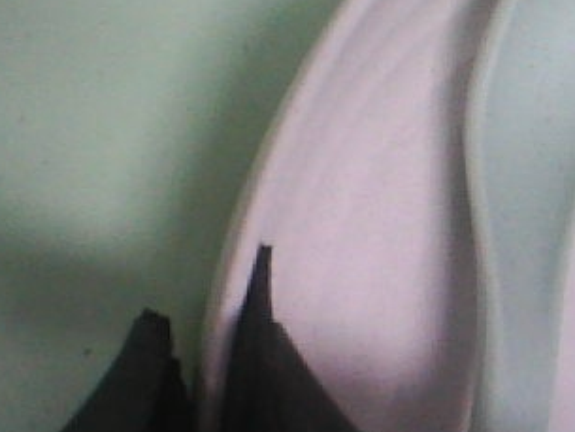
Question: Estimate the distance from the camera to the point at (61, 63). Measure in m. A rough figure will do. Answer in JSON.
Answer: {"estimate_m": 0.12}

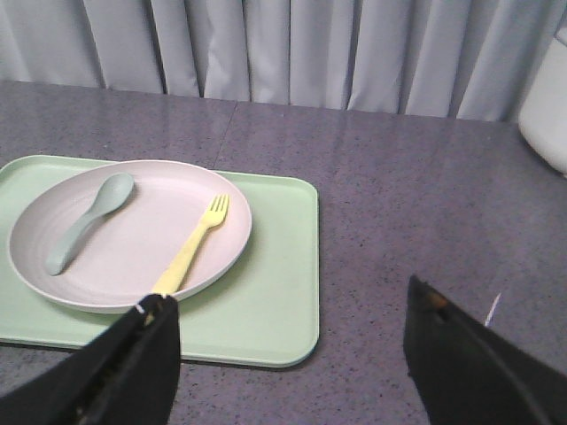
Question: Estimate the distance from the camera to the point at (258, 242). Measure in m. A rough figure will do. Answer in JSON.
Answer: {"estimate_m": 0.46}

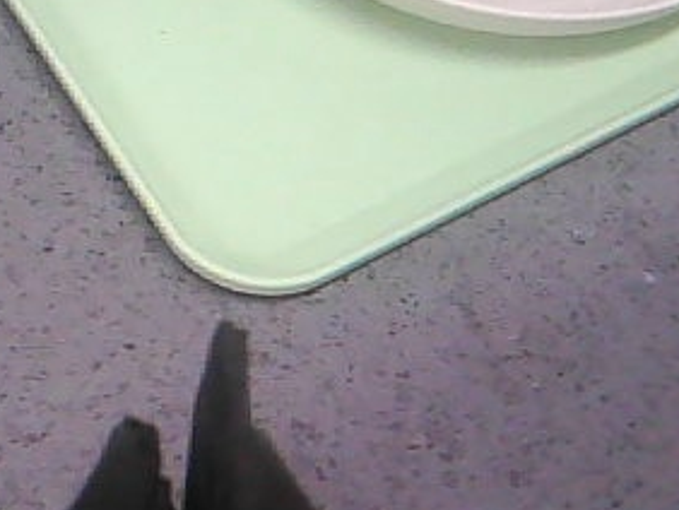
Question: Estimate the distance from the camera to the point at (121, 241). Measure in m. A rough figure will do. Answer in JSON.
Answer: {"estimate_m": 0.35}

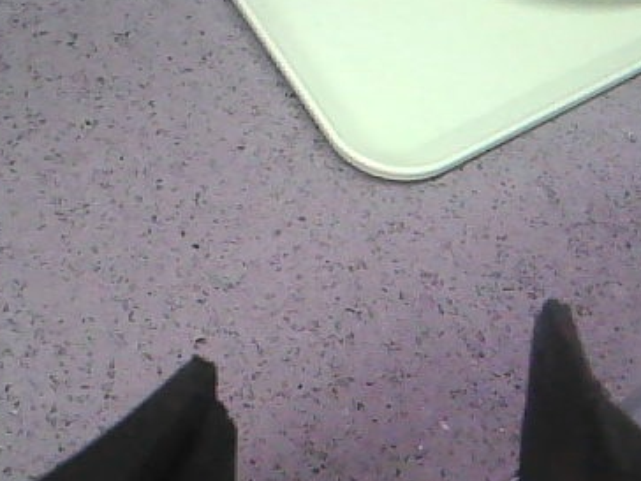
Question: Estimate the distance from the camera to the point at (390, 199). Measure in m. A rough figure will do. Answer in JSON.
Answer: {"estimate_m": 0.34}

